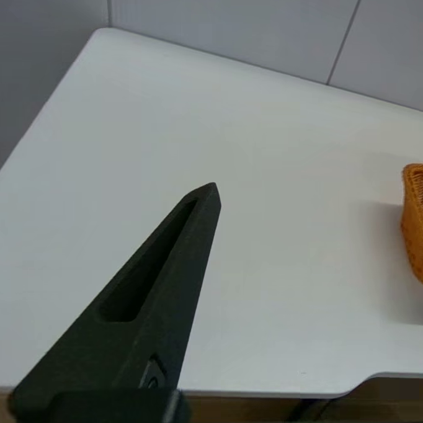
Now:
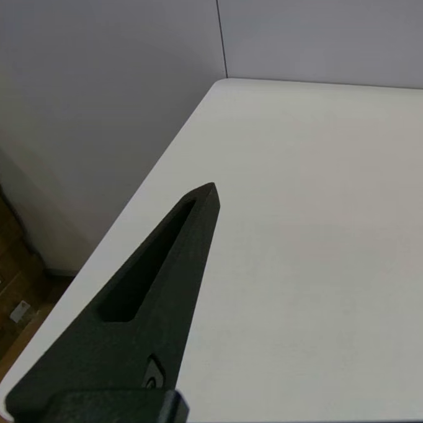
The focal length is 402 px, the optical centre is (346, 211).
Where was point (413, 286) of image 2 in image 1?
[266, 273]
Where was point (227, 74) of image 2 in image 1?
[110, 22]
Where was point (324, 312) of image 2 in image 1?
hidden
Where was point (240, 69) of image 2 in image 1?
[127, 20]
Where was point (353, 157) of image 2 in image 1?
[233, 146]
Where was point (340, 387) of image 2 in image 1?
[199, 350]
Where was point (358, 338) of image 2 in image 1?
[217, 313]
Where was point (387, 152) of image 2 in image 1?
[264, 144]
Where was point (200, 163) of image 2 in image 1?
[80, 132]
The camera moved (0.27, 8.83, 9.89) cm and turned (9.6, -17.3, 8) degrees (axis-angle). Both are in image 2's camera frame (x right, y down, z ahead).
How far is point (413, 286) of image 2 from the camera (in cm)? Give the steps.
Same point in image 1: (266, 273)
Lens distortion: small
Without the rotation = (266, 273) rotated by (-9.6, 17.3, -8) degrees = (402, 346)
Parallax in y = 346 − 286 = 60 px
Pixels from centre = 346 − 211 = 135 px
Depth = (focal length × move down − pixels from centre × move ahead) ÷ parallax = (402 × 8.83 − 135 × 9.89) ÷ 60 = (3549.66 − 1335.15) ÷ 60 = 2214.51 ÷ 60 = 36.9 cm
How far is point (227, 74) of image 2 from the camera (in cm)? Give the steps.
Same point in image 1: (110, 22)
Lens distortion: small
Without the rotation = (110, 22) rotated by (-9.6, 17.3, -8) degrees = (245, 136)
Parallax in y = 136 − 74 = 62 px
Pixels from centre = 136 − 211 = -75 px
Depth = (focal length × move down − pixels from centre × move ahead) ÷ parallax = (402 × 8.83 − (-75) × 9.89) ÷ 62 = (3549.66 − (-741.75)) ÷ 62 = 4291.41 ÷ 62 = 69.2 cm
